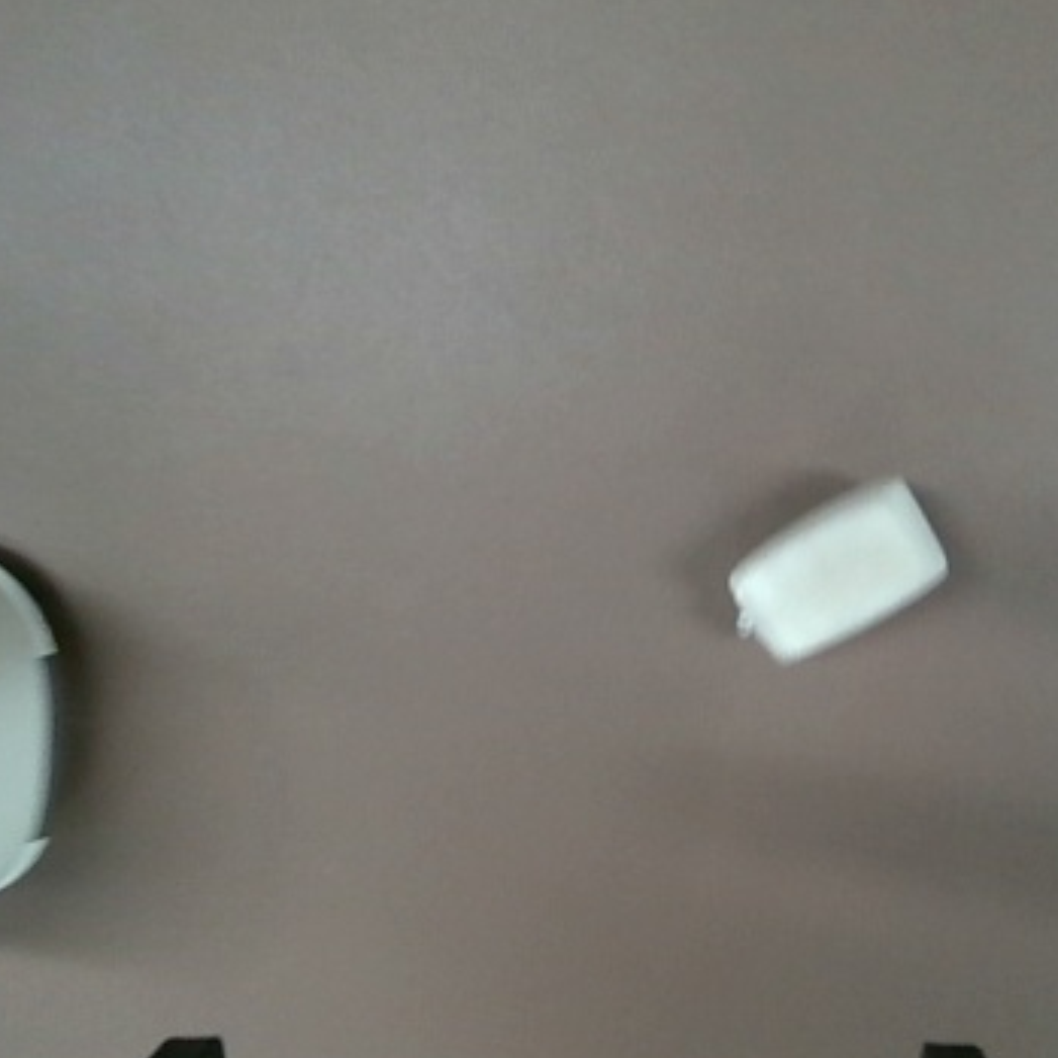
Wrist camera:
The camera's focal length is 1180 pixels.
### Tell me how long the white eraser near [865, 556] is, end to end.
6.6cm

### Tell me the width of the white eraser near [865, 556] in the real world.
3.9cm

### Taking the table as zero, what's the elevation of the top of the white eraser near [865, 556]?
3.2cm

